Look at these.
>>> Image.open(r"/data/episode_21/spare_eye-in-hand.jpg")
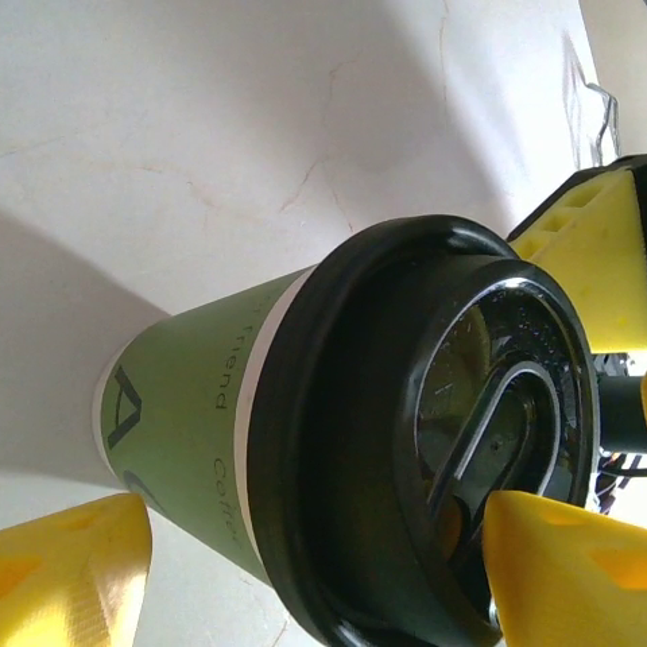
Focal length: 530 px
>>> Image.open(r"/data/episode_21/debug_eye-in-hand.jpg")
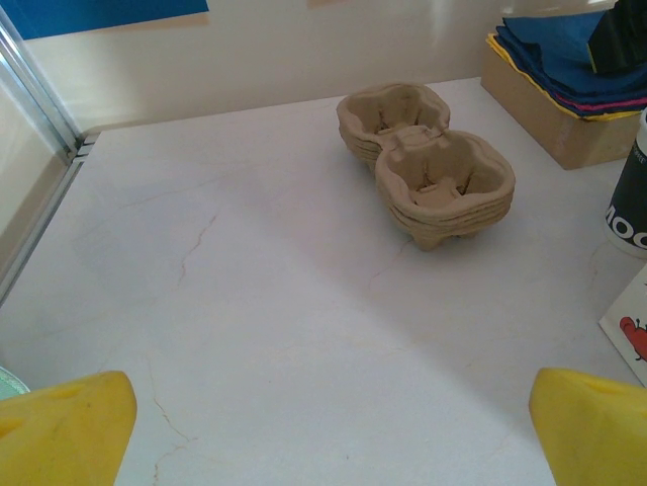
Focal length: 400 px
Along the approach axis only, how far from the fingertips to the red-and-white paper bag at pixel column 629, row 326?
About 14.9 cm
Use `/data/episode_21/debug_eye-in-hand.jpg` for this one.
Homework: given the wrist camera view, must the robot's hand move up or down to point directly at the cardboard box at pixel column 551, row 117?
Up
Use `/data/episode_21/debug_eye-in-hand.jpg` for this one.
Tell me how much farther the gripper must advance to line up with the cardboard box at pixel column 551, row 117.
About 36.4 cm
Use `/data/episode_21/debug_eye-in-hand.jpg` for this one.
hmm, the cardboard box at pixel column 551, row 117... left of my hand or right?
Right
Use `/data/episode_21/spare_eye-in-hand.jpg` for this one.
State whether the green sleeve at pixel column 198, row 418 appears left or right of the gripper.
Left
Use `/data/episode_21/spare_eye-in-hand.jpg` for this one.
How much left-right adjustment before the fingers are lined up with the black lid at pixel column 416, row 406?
Right by 1.4 cm
